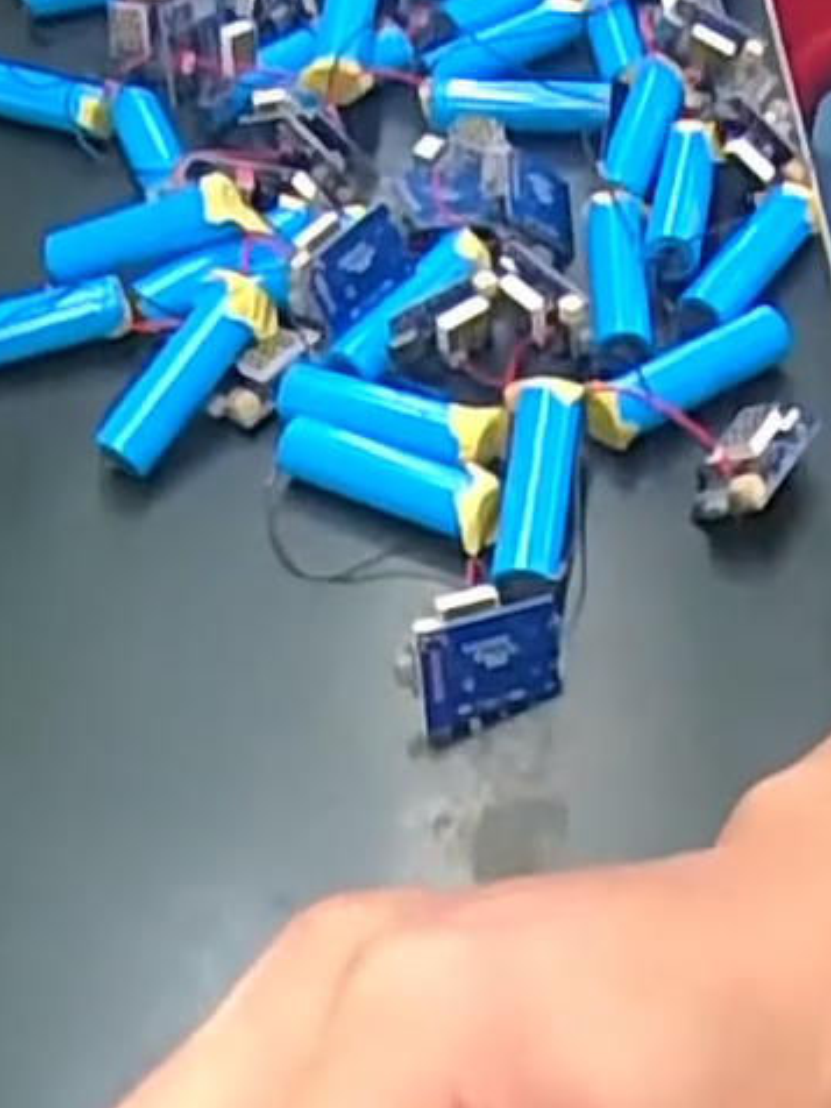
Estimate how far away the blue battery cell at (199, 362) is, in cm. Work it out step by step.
Opposite edges: (261, 284), (109, 463)
Real size ≈ 5.3 cm
Size in the image = √((261 − 109)² + (463 − 284)²) = 235 px
Focal length ≈ 1620 px
Depth = focal length × real size / size in the image = 1620 × 5.3 / 235 = 36.5 cm
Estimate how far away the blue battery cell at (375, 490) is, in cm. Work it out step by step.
Opposite edges: (280, 433), (492, 521)
Real size ≈ 5.1 cm
Size in the image = √((492 − 280)² + (521 − 433)²) = 230 px
Depth = focal length × real size / size in the image = 1620 × 5.1 / 230 = 35.9 cm
